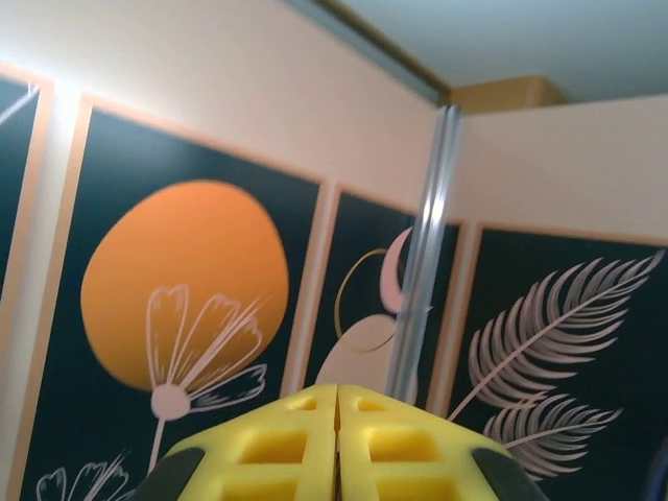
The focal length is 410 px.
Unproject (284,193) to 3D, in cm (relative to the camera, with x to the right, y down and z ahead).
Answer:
(-6.5, -8.1, 56.8)

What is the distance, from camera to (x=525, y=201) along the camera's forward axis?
0.680 meters

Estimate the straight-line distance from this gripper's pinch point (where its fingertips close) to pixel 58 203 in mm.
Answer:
404

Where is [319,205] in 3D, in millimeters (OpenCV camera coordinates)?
(-18, -71, 617)

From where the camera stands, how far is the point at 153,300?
18.37 inches

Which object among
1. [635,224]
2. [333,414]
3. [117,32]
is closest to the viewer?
[333,414]

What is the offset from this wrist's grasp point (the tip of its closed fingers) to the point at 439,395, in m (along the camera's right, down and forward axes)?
(0.195, 0.225, 0.655)

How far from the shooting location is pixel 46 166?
379mm

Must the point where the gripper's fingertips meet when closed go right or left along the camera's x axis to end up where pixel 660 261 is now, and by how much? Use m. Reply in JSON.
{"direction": "right", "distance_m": 0.436}

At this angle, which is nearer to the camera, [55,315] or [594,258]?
[55,315]

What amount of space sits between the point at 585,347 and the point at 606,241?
0.156 m

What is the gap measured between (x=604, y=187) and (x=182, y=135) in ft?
1.924

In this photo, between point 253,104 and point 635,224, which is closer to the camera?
point 253,104

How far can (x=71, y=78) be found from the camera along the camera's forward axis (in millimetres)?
382

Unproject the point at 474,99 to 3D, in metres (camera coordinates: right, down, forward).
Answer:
(0.985, -1.059, 2.840)

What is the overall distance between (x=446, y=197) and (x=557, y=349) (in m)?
0.324

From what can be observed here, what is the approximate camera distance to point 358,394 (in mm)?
85

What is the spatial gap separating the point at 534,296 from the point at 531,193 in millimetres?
169

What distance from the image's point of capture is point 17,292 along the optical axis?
378 millimetres

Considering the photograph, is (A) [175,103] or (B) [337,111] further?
(B) [337,111]

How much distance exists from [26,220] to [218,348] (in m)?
0.257

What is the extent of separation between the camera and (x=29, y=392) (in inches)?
15.60

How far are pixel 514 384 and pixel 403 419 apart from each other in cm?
67.4

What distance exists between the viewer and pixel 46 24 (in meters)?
0.364

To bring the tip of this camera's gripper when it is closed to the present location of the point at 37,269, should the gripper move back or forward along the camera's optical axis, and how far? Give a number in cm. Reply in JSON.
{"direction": "forward", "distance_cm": 29.2}

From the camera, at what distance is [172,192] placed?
0.464m

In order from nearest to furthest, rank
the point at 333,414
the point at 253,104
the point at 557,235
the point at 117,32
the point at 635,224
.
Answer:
the point at 333,414, the point at 117,32, the point at 253,104, the point at 635,224, the point at 557,235
